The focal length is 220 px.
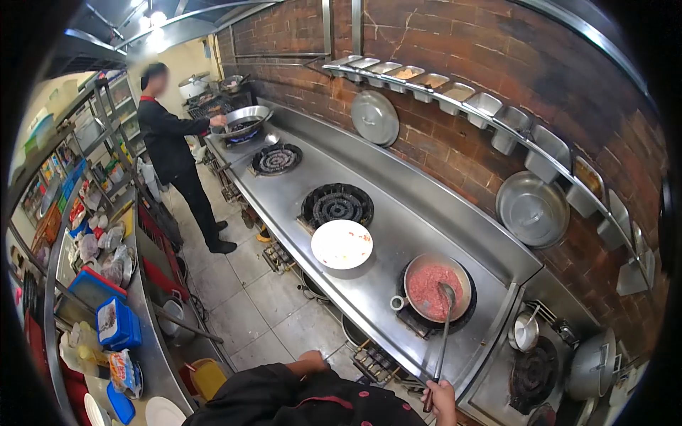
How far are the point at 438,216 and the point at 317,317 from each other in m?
1.049

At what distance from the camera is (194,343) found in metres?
1.051

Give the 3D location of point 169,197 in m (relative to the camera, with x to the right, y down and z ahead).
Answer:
(-2.196, -0.337, 2.143)

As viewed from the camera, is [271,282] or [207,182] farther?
[207,182]

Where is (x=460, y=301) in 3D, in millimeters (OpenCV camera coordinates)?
(436, 285, 684)

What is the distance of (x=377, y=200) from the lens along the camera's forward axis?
1061 millimetres

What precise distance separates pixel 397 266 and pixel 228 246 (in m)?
1.528

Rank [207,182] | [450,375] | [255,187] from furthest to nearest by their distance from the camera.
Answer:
[207,182]
[255,187]
[450,375]

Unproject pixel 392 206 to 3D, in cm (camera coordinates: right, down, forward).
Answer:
(24.6, -8.3, 103.8)

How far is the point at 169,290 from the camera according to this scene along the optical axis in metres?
1.142

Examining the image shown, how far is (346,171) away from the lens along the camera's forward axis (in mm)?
1222

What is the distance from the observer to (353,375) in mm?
1165

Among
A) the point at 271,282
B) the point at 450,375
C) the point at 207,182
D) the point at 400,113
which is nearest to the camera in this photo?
the point at 450,375

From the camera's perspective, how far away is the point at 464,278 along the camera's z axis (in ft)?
2.412

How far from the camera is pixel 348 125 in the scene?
1.181m

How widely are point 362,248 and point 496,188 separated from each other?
1.951 ft

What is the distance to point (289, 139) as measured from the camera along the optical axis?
1.508 metres

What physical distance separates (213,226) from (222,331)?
0.866m

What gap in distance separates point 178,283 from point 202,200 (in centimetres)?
67.0

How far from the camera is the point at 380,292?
2.537 feet

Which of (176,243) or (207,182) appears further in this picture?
(207,182)

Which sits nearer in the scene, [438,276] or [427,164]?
[438,276]

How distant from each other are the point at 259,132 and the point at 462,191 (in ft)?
4.866
